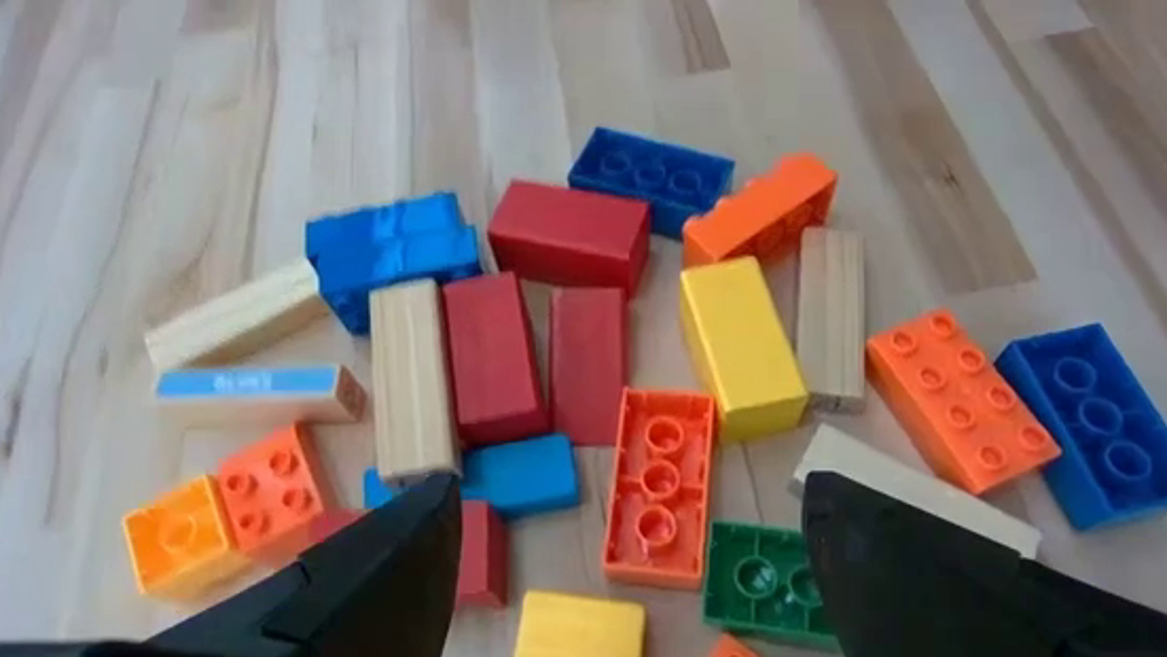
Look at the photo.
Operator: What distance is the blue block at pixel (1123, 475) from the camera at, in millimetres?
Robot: 214 mm
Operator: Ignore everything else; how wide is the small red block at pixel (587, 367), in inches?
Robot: 1.1 in
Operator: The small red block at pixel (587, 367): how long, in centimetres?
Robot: 5.9 cm
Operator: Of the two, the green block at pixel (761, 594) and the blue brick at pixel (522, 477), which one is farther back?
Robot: the blue brick
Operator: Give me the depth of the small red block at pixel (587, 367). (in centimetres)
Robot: 26.0 cm
